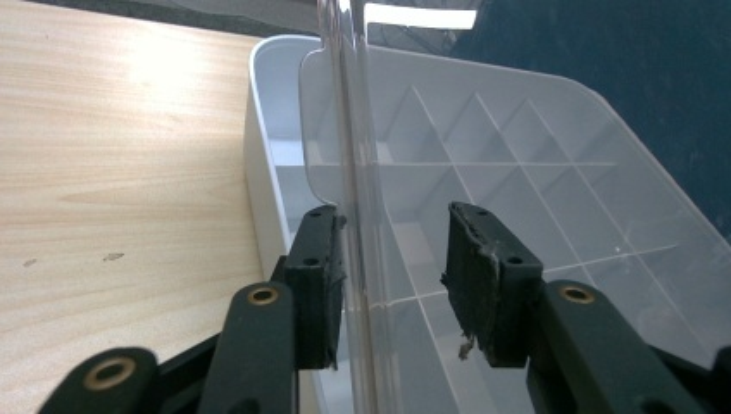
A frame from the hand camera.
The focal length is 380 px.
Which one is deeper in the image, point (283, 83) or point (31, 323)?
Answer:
point (283, 83)
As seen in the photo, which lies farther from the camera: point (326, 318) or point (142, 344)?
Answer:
point (142, 344)
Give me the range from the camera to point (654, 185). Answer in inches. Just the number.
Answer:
10.3
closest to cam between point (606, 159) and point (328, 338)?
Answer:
point (328, 338)
